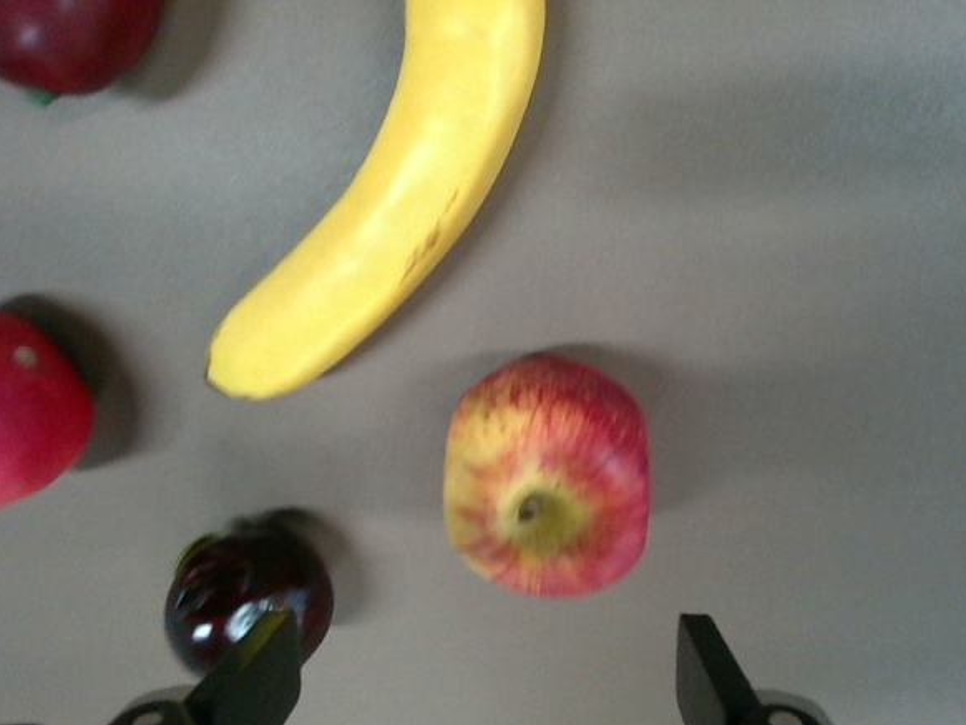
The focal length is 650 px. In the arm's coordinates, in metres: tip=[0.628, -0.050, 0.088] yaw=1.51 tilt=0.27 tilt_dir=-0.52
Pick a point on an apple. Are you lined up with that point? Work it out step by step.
Apple: at (546, 447)
Spot straight below the gripper: (506, 576)
Offset right in the image ~ 0.012 m
Offset up in the image ~ 0.043 m
Image right, in the arm's axes = (cos(yaw), sin(yaw)) = (cos(1.51), sin(1.51)) = (0.061, 0.998)
Image up, in the arm's axes = (-sin(yaw), cos(yaw)) = (-0.998, 0.061)
Move = offset right * image right + offset up * image up = 0.012 * (0.061, 0.998) + 0.043 * (-0.998, 0.061) = (-0.042, 0.015) m
New position = tip + move = (0.628, -0.050) + (-0.042, 0.015) = (0.586, -0.035) m
Distance to move = sqrt((-0.042)**2 + 0.015**2) = 0.045 m
Lined up (within 0.02 m)? 0.045 >= 0.02, so no
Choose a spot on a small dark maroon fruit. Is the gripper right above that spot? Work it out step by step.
Small dark maroon fruit: at (254, 571)
Spot straight below the gripper: (506, 576)
Offset right in the image ~ -0.101 m
Offset up in the image ~ -0.023 m
Image right, in the arm's axes = (cos(yaw), sin(yaw)) = (cos(1.51), sin(1.51)) = (0.061, 0.998)
Image up, in the arm's axes = (-sin(yaw), cos(yaw)) = (-0.998, 0.061)
Move = offset right * image right + offset up * image up = -0.101 * (0.061, 0.998) + (-0.023) * (-0.998, 0.061) = (0.017, -0.102) m
New position = tip + move = (0.628, -0.050) + (0.017, -0.102) = (0.645, -0.152) m
Distance to move = sqrt(0.017**2 + (-0.102)**2) = 0.103 m
Lined up (within 0.02 m)? 0.103 >= 0.02, so no
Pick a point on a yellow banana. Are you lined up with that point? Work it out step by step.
Yellow banana: at (425, 178)
Spot straight below the gripper: (506, 576)
Offset right in the image ~ -0.023 m
Offset up in the image ~ 0.115 m
Image right, in the arm's axes = (cos(yaw), sin(yaw)) = (cos(1.51), sin(1.51)) = (0.061, 0.998)
Image up, in the arm's axes = (-sin(yaw), cos(yaw)) = (-0.998, 0.061)
Move = offset right * image right + offset up * image up = -0.023 * (0.061, 0.998) + 0.115 * (-0.998, 0.061) = (-0.116, -0.016) m
New position = tip + move = (0.628, -0.050) + (-0.116, -0.016) = (0.512, -0.066) m
Distance to move = sqrt((-0.116)**2 + (-0.016)**2) = 0.117 m
Lined up (within 0.02 m)? 0.117 >= 0.02, so no
